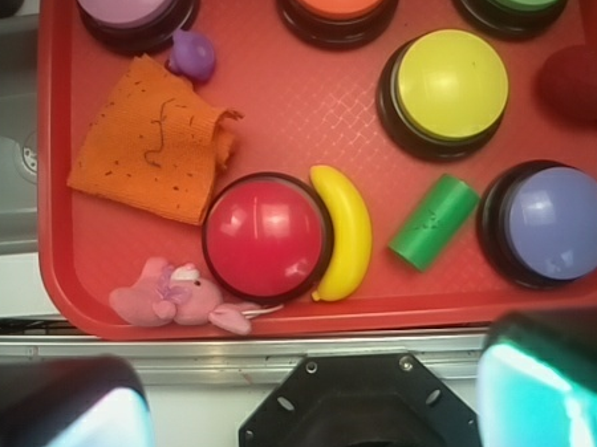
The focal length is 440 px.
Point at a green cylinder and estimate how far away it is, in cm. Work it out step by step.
Location: (435, 220)
Endpoints: (403, 260), (466, 183)
Apparent span = √((466 - 403)² + (260 - 183)²) = 99 px
Actual span ≈ 6.2 cm
Distance from the camera = focal length × actual span / apparent span = 440 × 6.2 / 99 = 27.6 cm
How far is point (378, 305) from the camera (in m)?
0.289
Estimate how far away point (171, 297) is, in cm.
27.0
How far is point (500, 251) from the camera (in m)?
0.282
